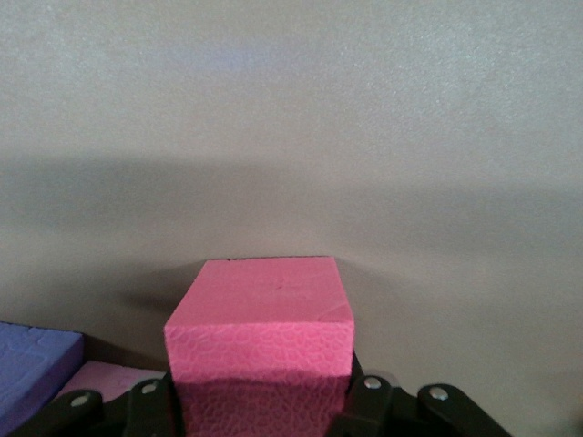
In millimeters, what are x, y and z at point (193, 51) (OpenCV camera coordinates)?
(-41, -69, 143)

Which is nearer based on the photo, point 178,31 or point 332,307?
point 332,307

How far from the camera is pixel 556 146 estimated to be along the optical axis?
0.154m

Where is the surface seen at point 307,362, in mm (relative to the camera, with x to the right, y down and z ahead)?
(4, 45, 110)

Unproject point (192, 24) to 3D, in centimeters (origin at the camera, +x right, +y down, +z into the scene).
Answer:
(-4.1, -7.9, 14.0)

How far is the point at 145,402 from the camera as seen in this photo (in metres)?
0.104

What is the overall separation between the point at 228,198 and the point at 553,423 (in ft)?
0.698

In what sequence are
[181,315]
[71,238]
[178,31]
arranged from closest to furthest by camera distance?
[181,315]
[178,31]
[71,238]

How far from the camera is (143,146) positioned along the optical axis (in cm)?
15.2

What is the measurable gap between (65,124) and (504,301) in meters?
0.219

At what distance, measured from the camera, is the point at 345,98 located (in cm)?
14.8

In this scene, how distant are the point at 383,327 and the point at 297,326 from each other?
85mm

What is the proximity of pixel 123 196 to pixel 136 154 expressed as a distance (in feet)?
0.065

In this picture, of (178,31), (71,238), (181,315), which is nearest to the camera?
(181,315)

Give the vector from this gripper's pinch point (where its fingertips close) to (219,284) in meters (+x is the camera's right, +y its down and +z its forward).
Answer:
(-0.017, -0.035, -0.031)

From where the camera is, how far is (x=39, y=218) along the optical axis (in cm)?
15.8

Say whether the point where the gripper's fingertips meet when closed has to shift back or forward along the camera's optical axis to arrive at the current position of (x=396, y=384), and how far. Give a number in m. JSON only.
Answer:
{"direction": "forward", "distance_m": 0.021}

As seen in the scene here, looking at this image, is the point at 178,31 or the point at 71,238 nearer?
the point at 178,31

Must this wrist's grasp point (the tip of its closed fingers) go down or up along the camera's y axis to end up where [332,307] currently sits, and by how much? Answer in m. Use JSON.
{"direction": "up", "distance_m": 0.031}

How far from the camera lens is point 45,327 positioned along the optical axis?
0.173 meters

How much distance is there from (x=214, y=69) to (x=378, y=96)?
69 millimetres

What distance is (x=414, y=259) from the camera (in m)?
0.167

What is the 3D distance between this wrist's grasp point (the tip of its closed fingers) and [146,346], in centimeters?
6.5

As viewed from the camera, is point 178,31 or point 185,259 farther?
point 185,259

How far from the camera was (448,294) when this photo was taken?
172 mm

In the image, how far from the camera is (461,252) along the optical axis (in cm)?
16.6

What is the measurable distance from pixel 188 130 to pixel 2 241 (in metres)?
0.102
